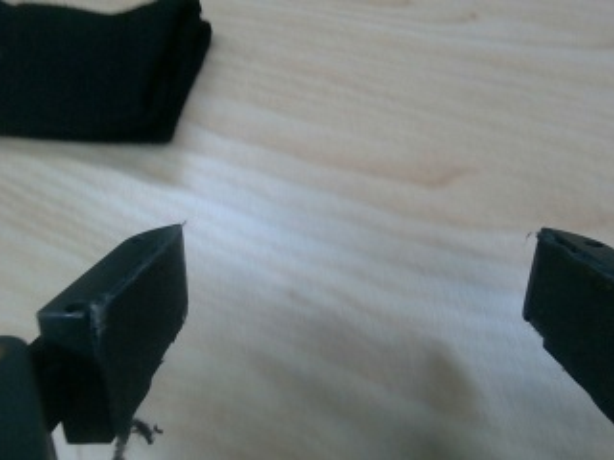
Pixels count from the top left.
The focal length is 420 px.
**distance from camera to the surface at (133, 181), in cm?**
15.9 centimeters

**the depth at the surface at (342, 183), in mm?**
155 millimeters

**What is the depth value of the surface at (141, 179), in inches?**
6.3 inches

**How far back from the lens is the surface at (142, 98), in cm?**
15.6 centimeters

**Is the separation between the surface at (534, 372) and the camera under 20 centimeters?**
Yes

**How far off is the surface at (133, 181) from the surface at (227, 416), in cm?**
9.4 centimeters

